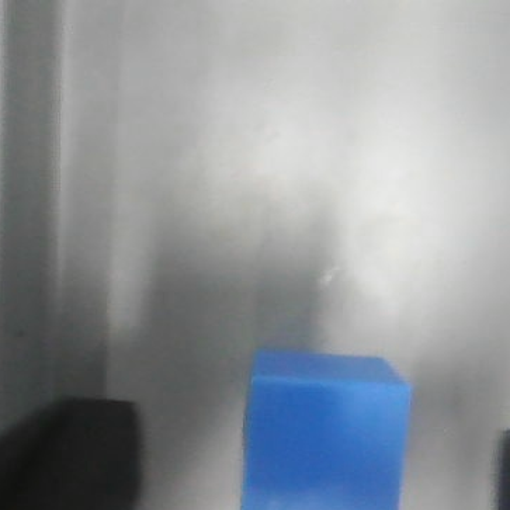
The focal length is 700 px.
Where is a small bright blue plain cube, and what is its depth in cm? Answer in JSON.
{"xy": [326, 425], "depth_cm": 14.2}
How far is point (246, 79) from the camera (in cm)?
16.9
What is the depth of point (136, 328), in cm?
17.3
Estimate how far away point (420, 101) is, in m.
0.173
